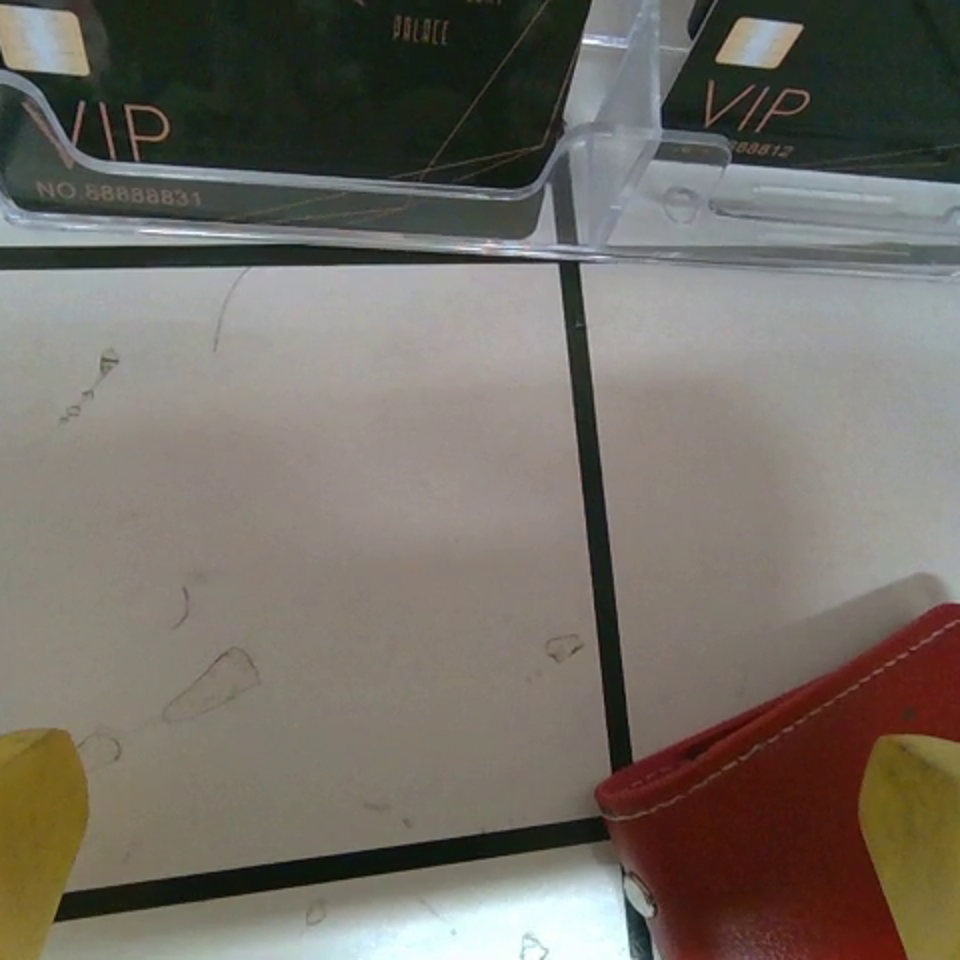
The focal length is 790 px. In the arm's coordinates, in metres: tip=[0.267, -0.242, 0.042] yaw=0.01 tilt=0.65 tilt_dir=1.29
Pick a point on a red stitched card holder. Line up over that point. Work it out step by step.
Red stitched card holder: pixel (735, 831)
Spot straight below the gripper: (426, 730)
Gap right in the image ≈ 0.046 m
Gap up in the image ≈ -0.015 m
Image right, in the arm's axes = (cos(yaw), sin(yaw)) = (cos(0.01), sin(0.01)) = (1.000, 0.010)
Image up, in the arm's axes = (-sin(yaw), cos(yaw)) = (-0.010, 1.000)
Move = gap right × image right + gap up × image up = 0.046 × (1.000, 0.010) + (-0.015) × (-0.010, 1.000) = (0.046, -0.015) m
Goal = tip + move = (0.267, -0.242) + (0.046, -0.015) = (0.313, -0.257) m
Distance to move = √(0.046² + (-0.015)²) = 0.048 m
Already lined up (within 0.02 m)? 0.048 ≥ 0.02, so no
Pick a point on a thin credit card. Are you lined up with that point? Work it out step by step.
Thin credit card: pixel (957, 91)
Spot straight below the gripper: (426, 730)
Gap right in the image ≈ 0.087 m
Gap up in the image ≈ 0.106 m
Image right, in the arm's axes = (cos(yaw), sin(yaw)) = (cos(0.01), sin(0.01)) = (1.000, 0.010)
Image up, in the arm's axes = (-sin(yaw), cos(yaw)) = (-0.010, 1.000)
Move = gap right × image right + gap up × image up = 0.087 × (1.000, 0.010) + 0.106 × (-0.010, 1.000) = (0.086, 0.107) m
Goal = tip + move = (0.267, -0.242) + (0.086, 0.107) = (0.353, -0.135) m
Distance to move = √(0.086² + 0.107²) = 0.137 m
Lined up (within 0.02 m)? 0.137 ≥ 0.02, so no
